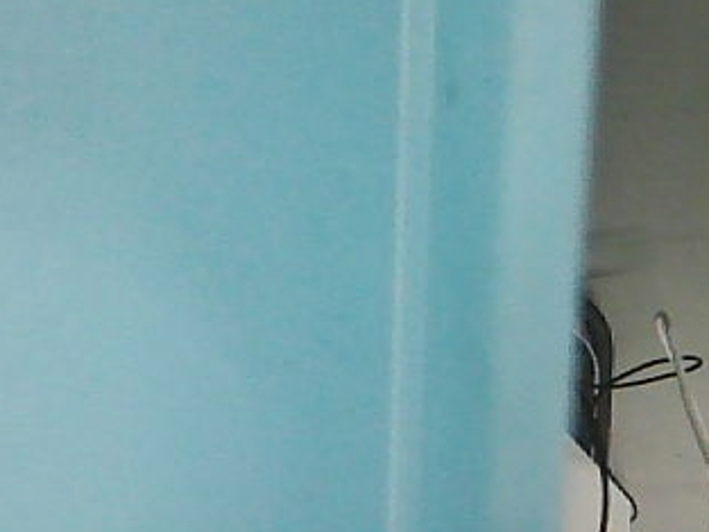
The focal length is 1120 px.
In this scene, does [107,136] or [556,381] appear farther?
[107,136]

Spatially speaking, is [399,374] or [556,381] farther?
[399,374]

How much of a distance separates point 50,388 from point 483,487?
0.341 ft

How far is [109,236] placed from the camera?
176mm

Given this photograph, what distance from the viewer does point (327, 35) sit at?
0.561ft

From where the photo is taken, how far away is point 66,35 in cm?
17.3

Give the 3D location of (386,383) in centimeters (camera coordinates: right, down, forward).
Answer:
(0.5, 1.9, 17.5)

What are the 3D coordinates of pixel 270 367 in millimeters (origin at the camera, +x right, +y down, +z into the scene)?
(-13, 16, 178)

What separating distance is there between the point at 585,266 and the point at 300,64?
1065mm

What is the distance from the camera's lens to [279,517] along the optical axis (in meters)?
0.18

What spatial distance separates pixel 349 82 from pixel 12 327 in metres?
0.07

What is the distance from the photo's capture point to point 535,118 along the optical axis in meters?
0.09

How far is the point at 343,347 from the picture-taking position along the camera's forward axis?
6.94 inches

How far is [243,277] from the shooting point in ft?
0.58

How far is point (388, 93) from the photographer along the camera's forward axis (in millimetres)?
171

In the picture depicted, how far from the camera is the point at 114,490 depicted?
182 mm

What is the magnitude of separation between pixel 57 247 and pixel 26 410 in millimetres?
27

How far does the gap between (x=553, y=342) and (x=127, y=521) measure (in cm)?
11.1

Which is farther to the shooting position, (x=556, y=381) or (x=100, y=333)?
(x=100, y=333)

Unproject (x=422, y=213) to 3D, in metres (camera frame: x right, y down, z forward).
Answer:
(0.009, -0.007, 0.151)
